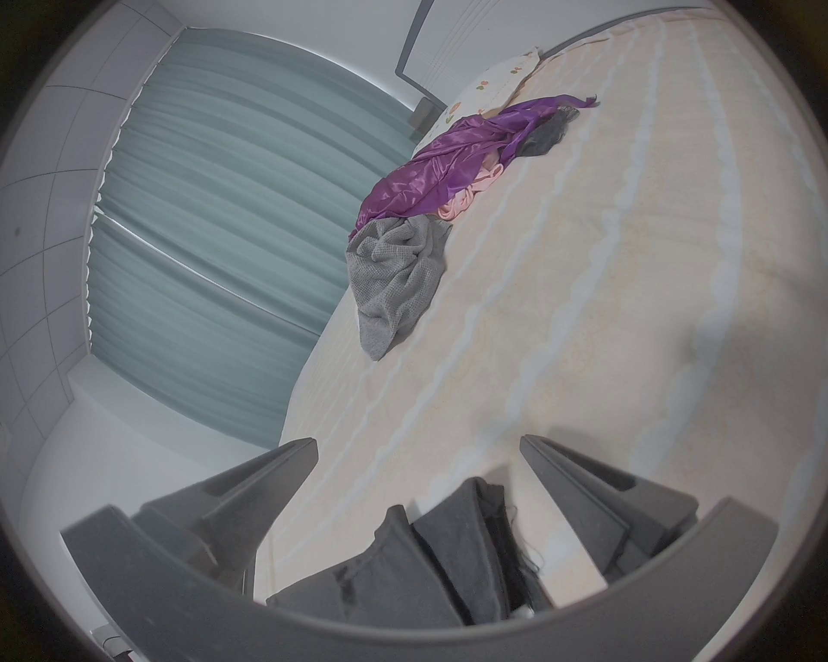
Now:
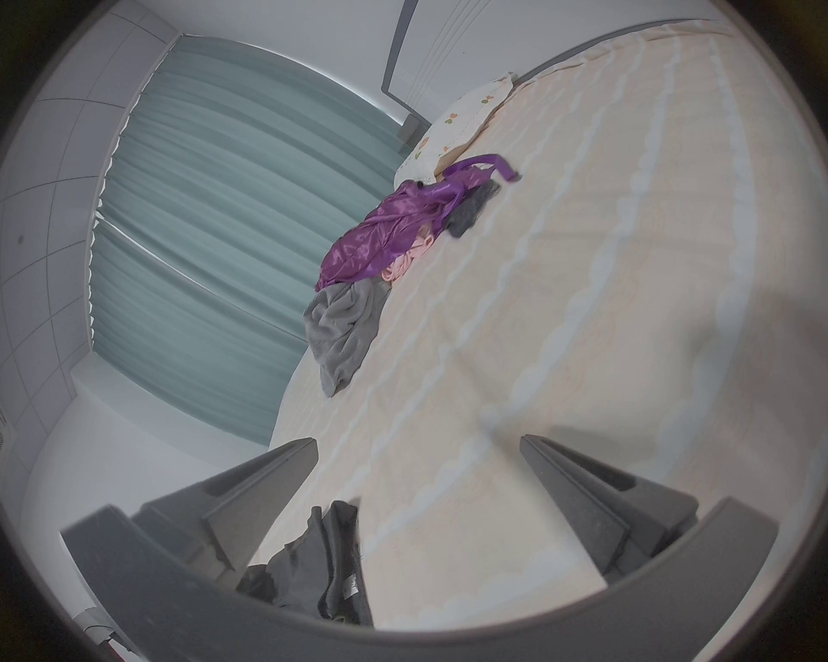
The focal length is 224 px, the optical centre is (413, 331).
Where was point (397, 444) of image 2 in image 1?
[579, 347]
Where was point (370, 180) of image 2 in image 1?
[381, 165]
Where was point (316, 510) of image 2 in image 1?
[395, 513]
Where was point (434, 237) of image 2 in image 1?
[503, 165]
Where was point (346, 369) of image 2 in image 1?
[412, 308]
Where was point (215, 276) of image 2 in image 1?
[219, 267]
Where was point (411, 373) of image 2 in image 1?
[553, 263]
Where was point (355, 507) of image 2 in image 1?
[500, 488]
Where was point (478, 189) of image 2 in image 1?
[553, 115]
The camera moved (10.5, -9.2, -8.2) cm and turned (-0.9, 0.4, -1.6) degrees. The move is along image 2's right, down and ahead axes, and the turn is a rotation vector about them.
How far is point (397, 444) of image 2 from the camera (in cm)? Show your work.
Match in image 1: (579, 347)
Lens distortion: too large to triangulate
Depth ≈ 18.9 cm
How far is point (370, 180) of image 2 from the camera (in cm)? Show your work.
Match in image 1: (381, 165)
Lens distortion: too large to triangulate
Depth ≈ 128.9 cm
